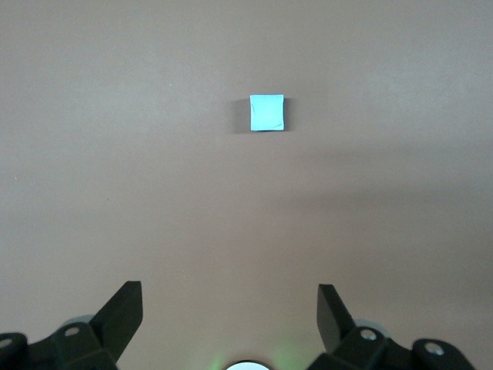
Query: How far must the end effector travel sideways and vertically to aim directly at the blue block at column 267, row 117?
Result: 1.7 inches to the right / 6.1 inches up
Query: Along the direction of approach, how far does the blue block at column 267, row 117 lie ahead of the tips?
Result: ~14.9 inches
